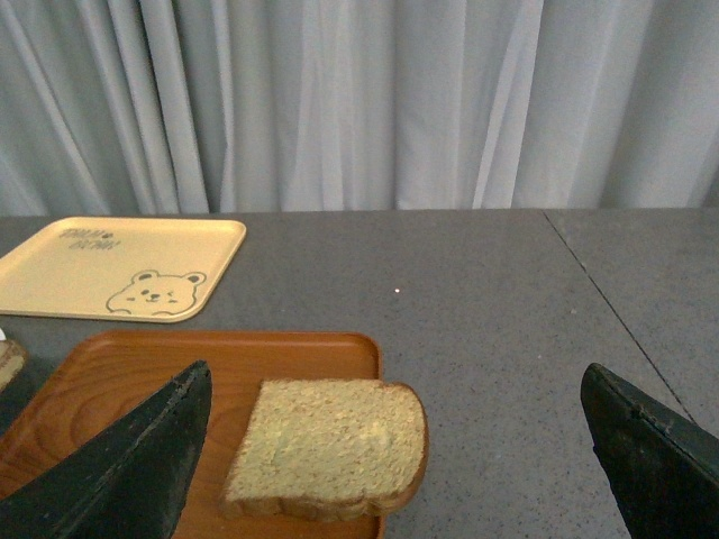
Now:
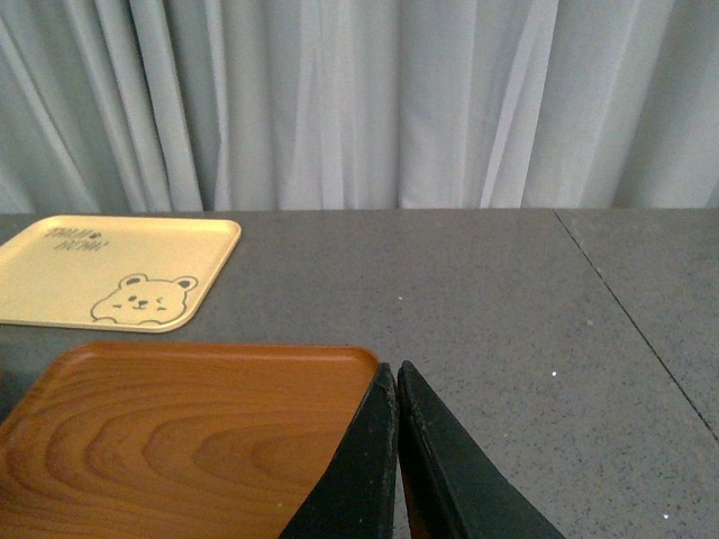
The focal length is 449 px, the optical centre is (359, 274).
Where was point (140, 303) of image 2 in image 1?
[153, 296]
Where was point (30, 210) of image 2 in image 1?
[45, 213]
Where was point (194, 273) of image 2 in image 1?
[203, 269]
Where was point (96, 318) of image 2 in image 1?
[111, 310]
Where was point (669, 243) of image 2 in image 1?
[650, 239]
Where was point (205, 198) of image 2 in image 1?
[211, 200]
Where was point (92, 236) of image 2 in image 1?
[105, 236]
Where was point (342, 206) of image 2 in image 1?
[341, 207]
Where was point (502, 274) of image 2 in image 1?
[493, 269]
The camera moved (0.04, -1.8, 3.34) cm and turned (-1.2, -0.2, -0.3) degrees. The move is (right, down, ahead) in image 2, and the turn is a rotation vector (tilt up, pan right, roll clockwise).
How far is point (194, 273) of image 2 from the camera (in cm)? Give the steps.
In image 1: (203, 269)
Lens distortion: small
Corrected for the turn = (203, 269) rotated by (1.2, 0.2, 0.3) degrees = (205, 259)
Disparity in y = 259 - 273 = -14 px
Pixels from centre = 259 - 274 = -15 px
Depth = (focal length * move down - pixels from centre * move ahead) / disparity = (449 * (-1.8) - (-15) * 3.34) / (-14) = (-808.2 - (-50.1)) / (-14) = -758.1 / (-14) = 54.1 cm
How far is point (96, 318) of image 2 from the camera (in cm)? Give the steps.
In image 1: (111, 310)
Lens distortion: small
Corrected for the turn = (111, 310) rotated by (1.2, 0.2, 0.3) degrees = (113, 299)
Disparity in y = 299 - 318 = -19 px
Pixels from centre = 299 - 274 = 25 px
Depth = (focal length * move down - pixels from centre * move ahead) / disparity = (449 * (-1.8) - 25 * 3.34) / (-19) = (-808.2 - 83.5) / (-19) = -891.7 / (-19) = 46.9 cm
